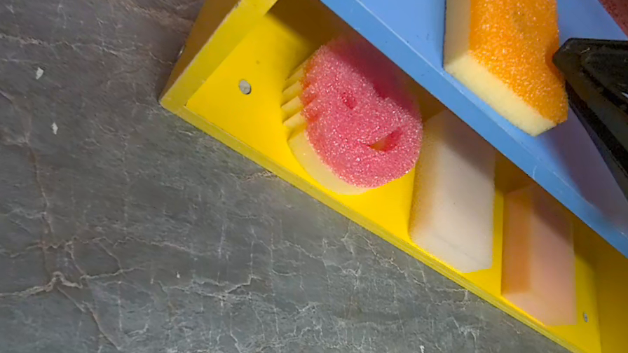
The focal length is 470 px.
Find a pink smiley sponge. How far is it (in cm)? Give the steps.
Location: (351, 111)
Edge pixels: (320, 49), (379, 185)
Apparent size = √((379 − 320)² + (185 − 49)²) = 148 px
Actual size ≈ 9.3 cm
Distance = focal length × actual size / apparent size = 470 × 9.3 / 148 = 29.5 cm
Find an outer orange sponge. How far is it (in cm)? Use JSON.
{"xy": [500, 41], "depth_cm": 21.4}
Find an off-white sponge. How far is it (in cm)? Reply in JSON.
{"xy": [454, 173], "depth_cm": 38.2}
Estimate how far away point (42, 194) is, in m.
0.235
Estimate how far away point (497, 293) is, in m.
0.418
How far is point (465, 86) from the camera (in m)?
0.222
